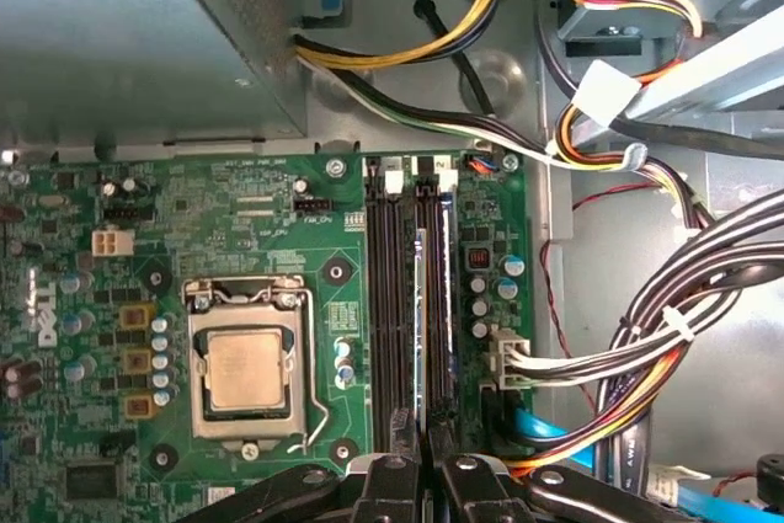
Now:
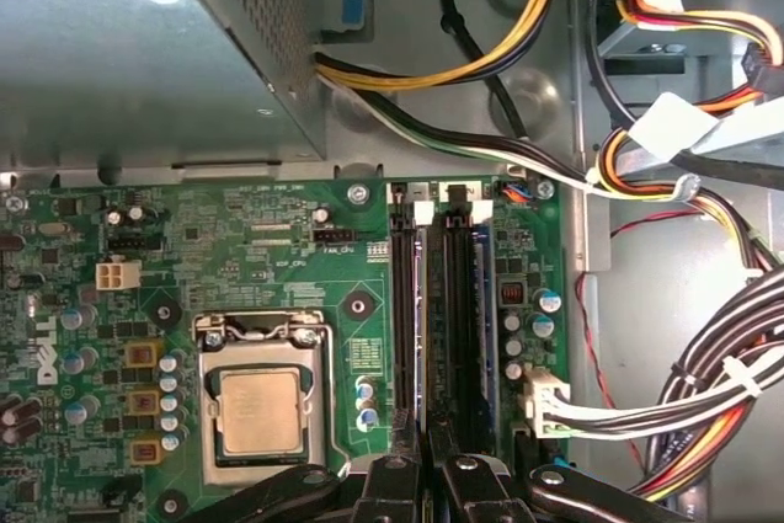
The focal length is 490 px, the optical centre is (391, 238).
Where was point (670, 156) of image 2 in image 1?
[608, 122]
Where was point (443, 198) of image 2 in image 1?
[414, 170]
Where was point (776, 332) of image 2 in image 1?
[711, 282]
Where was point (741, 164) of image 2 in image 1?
[670, 127]
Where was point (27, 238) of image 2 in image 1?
[28, 210]
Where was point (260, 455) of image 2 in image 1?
[245, 410]
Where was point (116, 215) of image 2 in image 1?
[111, 187]
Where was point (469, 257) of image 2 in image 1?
[438, 225]
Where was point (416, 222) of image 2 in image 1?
[388, 191]
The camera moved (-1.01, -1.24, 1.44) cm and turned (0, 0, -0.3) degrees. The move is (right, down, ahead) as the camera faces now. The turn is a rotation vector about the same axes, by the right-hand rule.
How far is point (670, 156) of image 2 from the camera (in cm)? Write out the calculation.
In image 1: (608, 122)
Lens distortion: small
Corrected for the turn = (608, 122) rotated by (0, 0, 0.3) degrees = (609, 123)
Parallax in x = 609 − 670 = -61 px
Pixels from centre = 609 − 391 = 218 px
Depth = (focal length × move right − pixels from centre × move ahead) / parallax = (490 × (-1.01) − 218 × 1.44) / (-61) = (-494.9 − 313.92) / (-61) = -808.82 / (-61) = 13.3 cm
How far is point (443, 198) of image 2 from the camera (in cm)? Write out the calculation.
In image 1: (414, 170)
Lens distortion: small
Corrected for the turn = (414, 170) rotated by (0, 0, 0.3) degrees = (414, 170)
Parallax in x = 414 − 443 = -29 px
Pixels from centre = 414 − 391 = 23 px
Depth = (focal length × move right − pixels from centre × move ahead) / parallax = (490 × (-1.01) − 23 × 1.44) / (-29) = (-494.9 − 33.12) / (-29) = -528.02 / (-29) = 18.2 cm
